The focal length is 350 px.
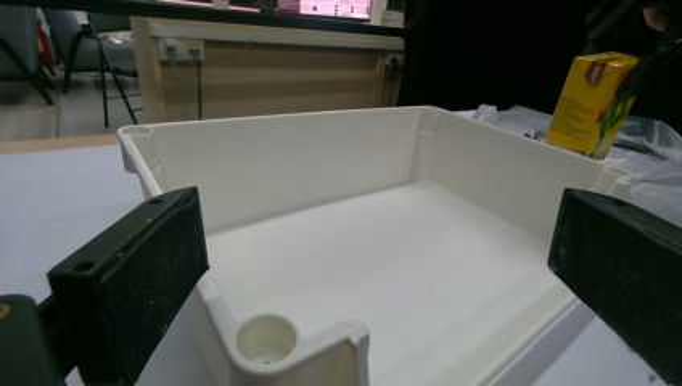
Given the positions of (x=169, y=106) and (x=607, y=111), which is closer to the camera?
(x=607, y=111)

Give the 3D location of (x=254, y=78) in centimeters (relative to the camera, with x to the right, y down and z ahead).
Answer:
(-41.0, -54.8, 165.6)

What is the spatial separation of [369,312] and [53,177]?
0.318 metres

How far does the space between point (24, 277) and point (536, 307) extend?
327 mm

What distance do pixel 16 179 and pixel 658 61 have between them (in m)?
0.585

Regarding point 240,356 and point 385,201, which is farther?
point 385,201

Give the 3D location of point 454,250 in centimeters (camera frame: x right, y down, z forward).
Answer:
(9.1, 4.5, 27.9)

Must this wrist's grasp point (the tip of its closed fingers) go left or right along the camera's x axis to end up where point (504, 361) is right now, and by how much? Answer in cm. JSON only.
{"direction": "right", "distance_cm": 6.6}

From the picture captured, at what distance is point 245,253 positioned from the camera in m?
0.250

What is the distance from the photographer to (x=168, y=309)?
77 millimetres

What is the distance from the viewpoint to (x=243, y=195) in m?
0.272

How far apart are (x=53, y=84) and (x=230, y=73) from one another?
2260 mm

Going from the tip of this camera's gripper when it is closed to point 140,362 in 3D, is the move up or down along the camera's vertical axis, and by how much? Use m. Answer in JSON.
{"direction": "down", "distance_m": 0.031}

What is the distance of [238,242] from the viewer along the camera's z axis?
261mm

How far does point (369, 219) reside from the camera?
0.306 metres

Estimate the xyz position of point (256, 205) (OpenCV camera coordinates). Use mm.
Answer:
(-68, 9, 282)

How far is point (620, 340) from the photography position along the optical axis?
216mm

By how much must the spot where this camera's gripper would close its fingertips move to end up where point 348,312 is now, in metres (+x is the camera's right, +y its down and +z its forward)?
(-0.006, 0.071, 0.101)

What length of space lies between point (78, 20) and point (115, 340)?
11.575ft

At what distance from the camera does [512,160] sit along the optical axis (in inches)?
12.16

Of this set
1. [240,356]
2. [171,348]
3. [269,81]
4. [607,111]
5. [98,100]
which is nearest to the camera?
[240,356]

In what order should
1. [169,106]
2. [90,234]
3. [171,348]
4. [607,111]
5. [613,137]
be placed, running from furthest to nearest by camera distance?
[169,106]
[613,137]
[607,111]
[90,234]
[171,348]

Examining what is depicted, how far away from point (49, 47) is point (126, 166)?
362.5 centimetres

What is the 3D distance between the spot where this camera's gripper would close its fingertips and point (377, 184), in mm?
248

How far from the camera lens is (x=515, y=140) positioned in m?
0.304

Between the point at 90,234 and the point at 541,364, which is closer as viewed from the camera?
the point at 541,364

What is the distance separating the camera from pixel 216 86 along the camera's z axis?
1.576 metres
